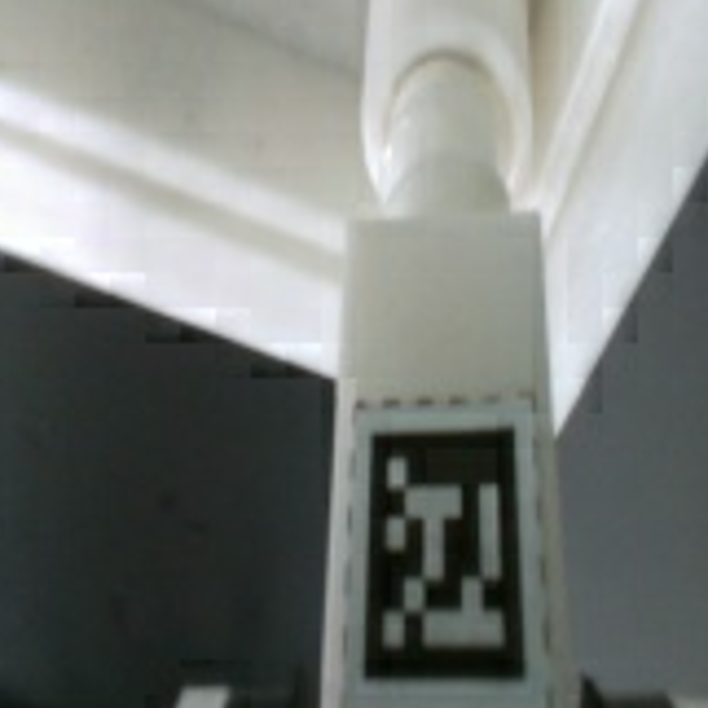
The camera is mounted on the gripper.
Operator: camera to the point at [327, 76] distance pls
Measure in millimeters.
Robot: about 160 mm
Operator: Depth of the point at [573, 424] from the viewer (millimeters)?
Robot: about 223 mm
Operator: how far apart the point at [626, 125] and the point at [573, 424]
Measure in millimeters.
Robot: about 105 mm
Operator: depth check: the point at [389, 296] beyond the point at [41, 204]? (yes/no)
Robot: no
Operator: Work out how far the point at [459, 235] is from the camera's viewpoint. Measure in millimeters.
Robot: about 84 mm
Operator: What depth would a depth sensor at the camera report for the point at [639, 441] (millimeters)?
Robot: about 223 mm
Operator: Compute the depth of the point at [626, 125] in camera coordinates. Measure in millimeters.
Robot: about 127 mm
